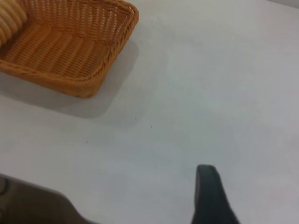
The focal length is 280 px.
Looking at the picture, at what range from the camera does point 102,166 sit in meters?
0.435

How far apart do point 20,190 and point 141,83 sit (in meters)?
0.262

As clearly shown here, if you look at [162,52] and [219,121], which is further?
[162,52]

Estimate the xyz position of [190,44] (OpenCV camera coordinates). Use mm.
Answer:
(87, -142, 579)

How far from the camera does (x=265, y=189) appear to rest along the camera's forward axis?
44.0 centimetres

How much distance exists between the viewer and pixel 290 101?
52.8cm

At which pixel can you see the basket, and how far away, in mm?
[110, 54], 432 mm

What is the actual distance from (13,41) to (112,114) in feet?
0.766

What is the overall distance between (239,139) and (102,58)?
28.3cm

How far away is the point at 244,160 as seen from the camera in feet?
1.509

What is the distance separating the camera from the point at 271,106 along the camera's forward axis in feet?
1.701

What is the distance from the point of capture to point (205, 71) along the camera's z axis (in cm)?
54.7

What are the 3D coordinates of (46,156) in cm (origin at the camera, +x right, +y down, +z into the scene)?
(-15.3, 6.5, 43.5)

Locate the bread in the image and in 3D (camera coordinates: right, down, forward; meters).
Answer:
(10, 16), at (-0.236, -0.170, 0.497)

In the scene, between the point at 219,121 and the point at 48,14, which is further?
the point at 48,14

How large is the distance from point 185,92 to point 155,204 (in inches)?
8.15

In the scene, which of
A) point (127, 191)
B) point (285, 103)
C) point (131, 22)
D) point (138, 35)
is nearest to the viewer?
point (127, 191)

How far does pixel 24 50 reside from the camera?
518mm

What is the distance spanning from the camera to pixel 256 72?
0.556 meters
